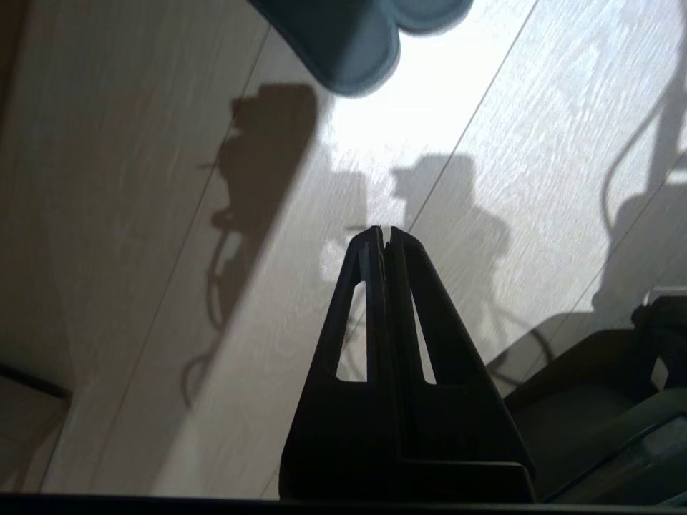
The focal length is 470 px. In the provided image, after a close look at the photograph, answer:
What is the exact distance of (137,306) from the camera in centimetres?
48.5

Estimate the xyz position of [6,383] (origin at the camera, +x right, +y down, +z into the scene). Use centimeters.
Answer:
(-36.7, 13.7, 49.7)

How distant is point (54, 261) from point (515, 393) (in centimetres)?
51.2

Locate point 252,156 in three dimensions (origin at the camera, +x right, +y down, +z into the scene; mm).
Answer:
(-84, -94, 434)

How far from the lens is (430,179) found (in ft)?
1.447

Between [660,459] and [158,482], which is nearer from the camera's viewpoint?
[660,459]

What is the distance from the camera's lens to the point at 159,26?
1.298ft

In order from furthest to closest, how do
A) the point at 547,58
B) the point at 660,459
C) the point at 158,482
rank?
the point at 158,482, the point at 547,58, the point at 660,459

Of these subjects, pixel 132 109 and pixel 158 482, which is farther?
pixel 158 482

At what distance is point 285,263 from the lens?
46.9 centimetres

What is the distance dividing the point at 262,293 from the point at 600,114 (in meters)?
0.363

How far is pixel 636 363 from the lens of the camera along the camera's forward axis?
1.540 ft

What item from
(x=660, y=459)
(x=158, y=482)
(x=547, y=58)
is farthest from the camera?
(x=158, y=482)

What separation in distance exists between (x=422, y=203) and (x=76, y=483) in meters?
0.543

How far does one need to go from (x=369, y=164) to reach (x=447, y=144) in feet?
0.242

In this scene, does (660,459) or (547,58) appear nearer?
(660,459)

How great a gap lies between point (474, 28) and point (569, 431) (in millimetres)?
371

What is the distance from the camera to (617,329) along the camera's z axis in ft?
1.619

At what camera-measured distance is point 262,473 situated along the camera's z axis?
21.63 inches

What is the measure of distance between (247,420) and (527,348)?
32.3 cm

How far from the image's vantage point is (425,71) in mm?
409

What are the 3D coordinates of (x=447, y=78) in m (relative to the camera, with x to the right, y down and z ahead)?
(0.092, -0.158, 0.410)

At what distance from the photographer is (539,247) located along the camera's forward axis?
0.463 metres
